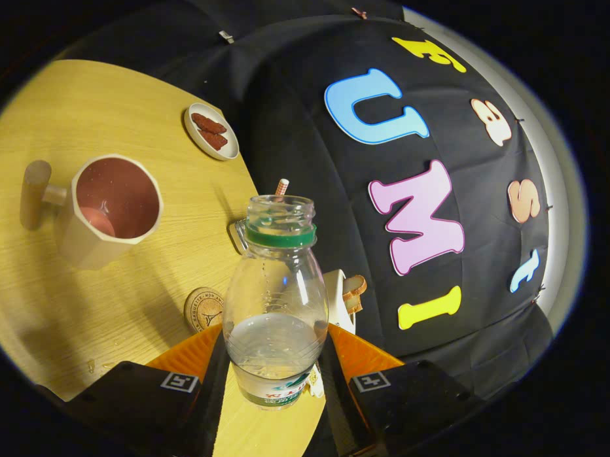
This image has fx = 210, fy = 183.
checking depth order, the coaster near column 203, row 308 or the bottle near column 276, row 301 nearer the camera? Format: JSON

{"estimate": "bottle"}

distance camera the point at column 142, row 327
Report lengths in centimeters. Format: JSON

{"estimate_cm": 15.9}

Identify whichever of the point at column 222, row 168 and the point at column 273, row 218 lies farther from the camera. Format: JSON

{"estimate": "point at column 222, row 168"}

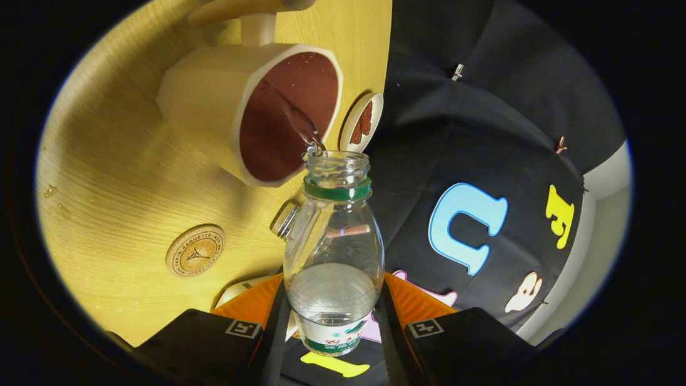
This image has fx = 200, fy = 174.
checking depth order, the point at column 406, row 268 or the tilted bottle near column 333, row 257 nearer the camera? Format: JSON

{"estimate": "tilted bottle near column 333, row 257"}

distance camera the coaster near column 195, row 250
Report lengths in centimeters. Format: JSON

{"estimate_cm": 19.2}

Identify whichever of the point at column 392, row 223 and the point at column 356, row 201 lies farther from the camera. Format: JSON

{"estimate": "point at column 392, row 223"}

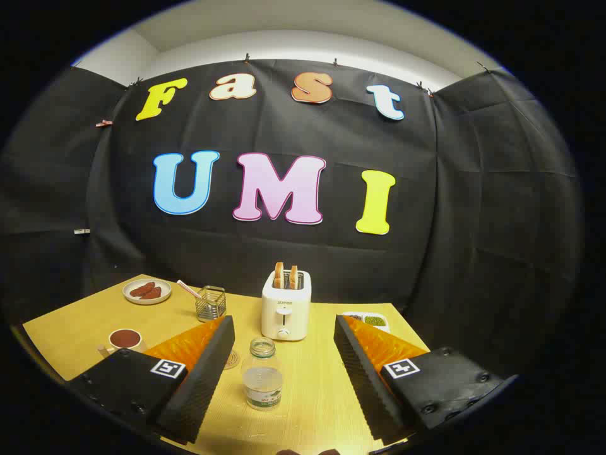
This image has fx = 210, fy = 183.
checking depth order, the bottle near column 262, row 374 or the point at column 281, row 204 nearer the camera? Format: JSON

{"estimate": "bottle near column 262, row 374"}

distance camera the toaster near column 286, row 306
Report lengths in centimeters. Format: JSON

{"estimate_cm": 43.5}

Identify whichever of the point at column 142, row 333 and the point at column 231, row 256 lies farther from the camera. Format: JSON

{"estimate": "point at column 231, row 256"}

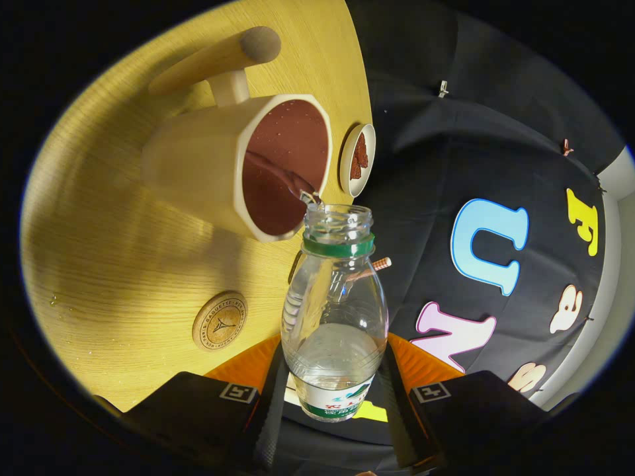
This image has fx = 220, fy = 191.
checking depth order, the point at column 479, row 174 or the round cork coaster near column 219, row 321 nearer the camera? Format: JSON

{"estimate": "round cork coaster near column 219, row 321"}

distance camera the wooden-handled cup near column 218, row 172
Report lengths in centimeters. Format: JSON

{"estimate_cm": 6.9}

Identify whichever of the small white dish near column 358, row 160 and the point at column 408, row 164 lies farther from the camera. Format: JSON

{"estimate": "point at column 408, row 164"}

